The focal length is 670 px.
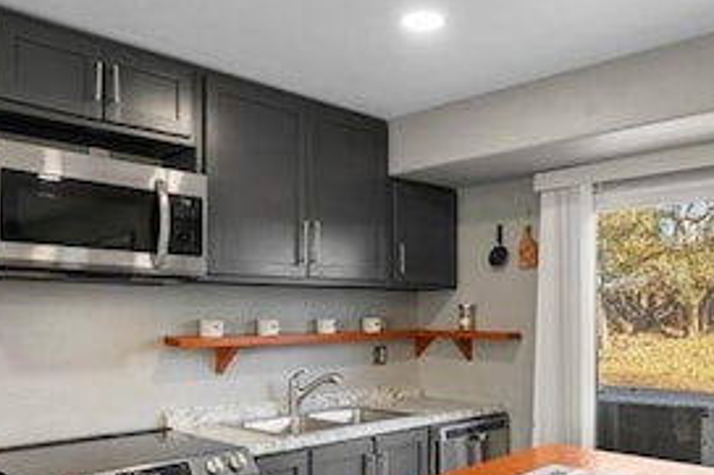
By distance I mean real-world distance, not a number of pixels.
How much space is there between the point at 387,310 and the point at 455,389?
64 cm

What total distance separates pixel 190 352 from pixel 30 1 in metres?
1.59

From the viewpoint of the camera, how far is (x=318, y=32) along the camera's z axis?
2661 mm

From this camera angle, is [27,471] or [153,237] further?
[153,237]

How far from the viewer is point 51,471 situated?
220 cm

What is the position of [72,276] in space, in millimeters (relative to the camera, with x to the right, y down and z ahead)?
(-1124, 176, 2732)

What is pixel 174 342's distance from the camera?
3066 mm

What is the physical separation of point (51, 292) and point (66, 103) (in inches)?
30.1

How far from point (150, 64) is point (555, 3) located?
1561mm

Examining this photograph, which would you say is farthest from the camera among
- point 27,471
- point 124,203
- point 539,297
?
point 539,297

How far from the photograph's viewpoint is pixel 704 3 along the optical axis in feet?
7.69

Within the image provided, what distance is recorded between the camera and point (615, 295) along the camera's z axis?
3.42 meters

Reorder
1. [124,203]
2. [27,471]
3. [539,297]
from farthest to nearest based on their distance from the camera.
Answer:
1. [539,297]
2. [124,203]
3. [27,471]

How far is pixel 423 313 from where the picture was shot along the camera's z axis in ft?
13.9

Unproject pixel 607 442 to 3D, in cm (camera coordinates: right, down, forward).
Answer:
(130, 107, 331)

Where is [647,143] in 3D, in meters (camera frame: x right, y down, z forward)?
(1.30, -0.40, 3.00)

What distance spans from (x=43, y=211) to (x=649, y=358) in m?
2.76

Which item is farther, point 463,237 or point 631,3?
point 463,237

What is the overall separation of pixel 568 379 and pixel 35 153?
8.51 feet

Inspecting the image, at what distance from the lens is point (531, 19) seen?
251 centimetres

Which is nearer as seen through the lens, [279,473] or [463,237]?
[279,473]

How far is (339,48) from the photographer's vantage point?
281 cm

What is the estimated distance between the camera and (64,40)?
2.58 metres
